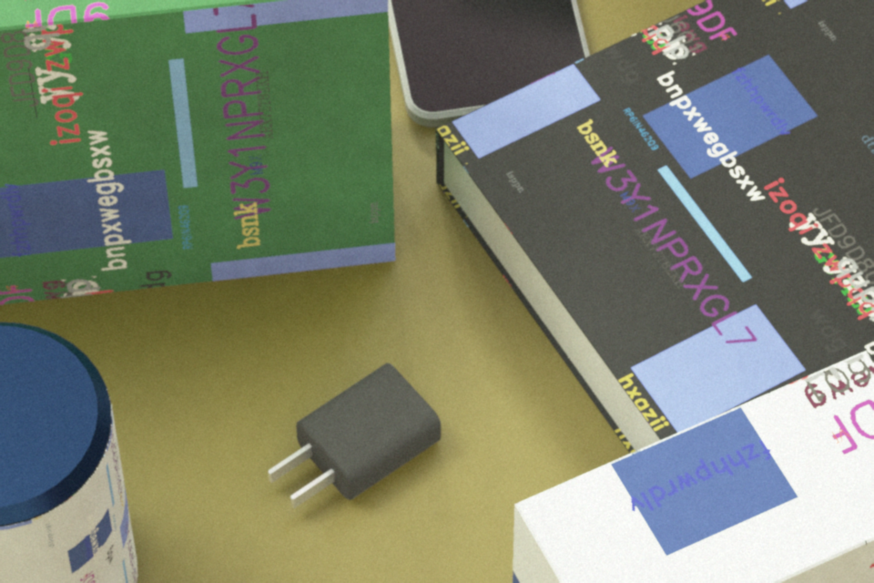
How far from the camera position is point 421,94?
124.7cm

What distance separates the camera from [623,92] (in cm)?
121.5

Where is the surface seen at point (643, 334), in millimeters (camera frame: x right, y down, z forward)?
(70, 15, 1159)

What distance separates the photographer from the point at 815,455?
1.085 meters

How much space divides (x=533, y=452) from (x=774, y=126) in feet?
0.481

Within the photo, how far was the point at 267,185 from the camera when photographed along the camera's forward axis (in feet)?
3.829

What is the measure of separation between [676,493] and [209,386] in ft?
0.632

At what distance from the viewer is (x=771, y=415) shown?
1093 millimetres

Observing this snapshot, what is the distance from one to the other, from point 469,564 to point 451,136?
6.19 inches

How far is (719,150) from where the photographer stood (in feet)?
3.939

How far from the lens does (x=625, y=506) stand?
107.5cm

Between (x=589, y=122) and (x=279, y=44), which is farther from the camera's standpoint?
(x=589, y=122)

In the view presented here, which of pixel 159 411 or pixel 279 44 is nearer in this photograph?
pixel 279 44

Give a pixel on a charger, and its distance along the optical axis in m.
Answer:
[362,434], 1.157 m

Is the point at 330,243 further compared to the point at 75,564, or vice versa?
the point at 330,243

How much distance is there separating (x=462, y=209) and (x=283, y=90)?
125 millimetres

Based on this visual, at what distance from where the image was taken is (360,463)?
1151mm

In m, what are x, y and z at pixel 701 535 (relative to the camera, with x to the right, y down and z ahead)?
(0.083, 0.076, 1.070)
